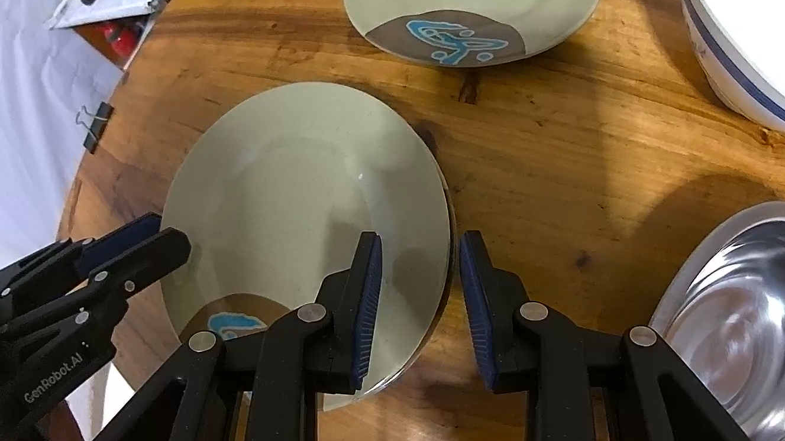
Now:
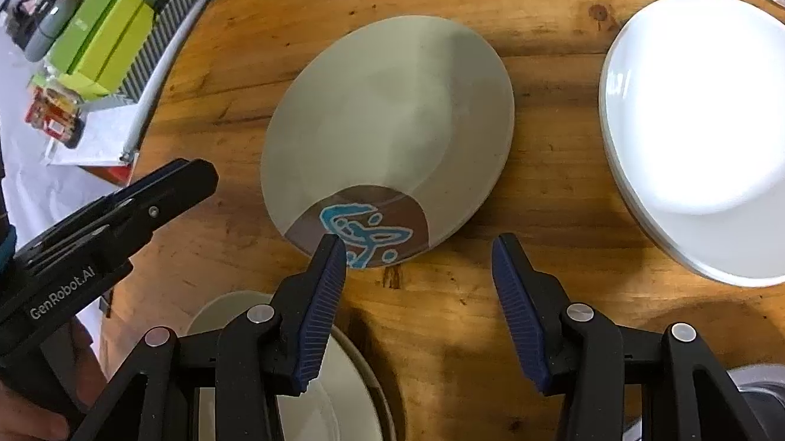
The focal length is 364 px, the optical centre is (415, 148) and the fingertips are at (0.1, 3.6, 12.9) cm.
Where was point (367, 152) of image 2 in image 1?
out of view
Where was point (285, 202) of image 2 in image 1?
[369, 9]
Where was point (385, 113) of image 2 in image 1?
out of view
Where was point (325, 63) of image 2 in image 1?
out of view
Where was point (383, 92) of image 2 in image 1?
out of view
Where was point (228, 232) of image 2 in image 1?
[279, 49]
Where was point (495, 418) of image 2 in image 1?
[563, 250]
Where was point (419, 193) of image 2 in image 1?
[512, 22]
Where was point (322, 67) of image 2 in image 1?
out of view
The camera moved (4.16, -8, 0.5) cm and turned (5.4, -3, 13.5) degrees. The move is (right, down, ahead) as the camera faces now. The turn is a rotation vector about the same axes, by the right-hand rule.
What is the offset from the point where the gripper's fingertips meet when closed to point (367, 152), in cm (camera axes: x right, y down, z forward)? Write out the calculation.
In image 1: out of view, so can't triangulate
Depth: about 19.6 cm
Right of the camera = (x - centre x) * depth / focal length = (367 - 415) * 19.6 / 364 = -2.6 cm
Down from the camera = (y - centre y) * depth / focal length = (152 - 148) * 19.6 / 364 = 0.2 cm
From the fingertips = (right, down, depth) - fingertips = (-2.6, 0.2, 19.6) - (0.1, 3.6, 12.9) = (-2.7, -3.4, 6.7) cm
Between the fingers? no
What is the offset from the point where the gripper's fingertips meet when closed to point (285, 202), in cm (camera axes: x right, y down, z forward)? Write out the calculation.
In image 1: (369, 9)
Lens distortion: small
Without the rotation = (369, 9) rotated by (-5.4, 3, -13.5) degrees = (363, 59)
Shift in y = 59 - 202 = -143 px
Pixels from centre = 59 - 148 = -89 px
Depth = (focal length * move down - pixels from centre * move ahead) / shift = (364 * (-8) - (-89) * 0.5) / (-143) = (-2912 - (-44.5)) / (-143) = -2867.5 / (-143) = 20.1 cm
Right of the camera: about -7.6 cm
Down from the camera: about 3.2 cm
From the fingertips = (right, down, depth) - fingertips = (-7.6, 3.2, 20.1) - (0.1, 3.6, 12.9) = (-7.7, -0.4, 7.2) cm
Between the fingers? no
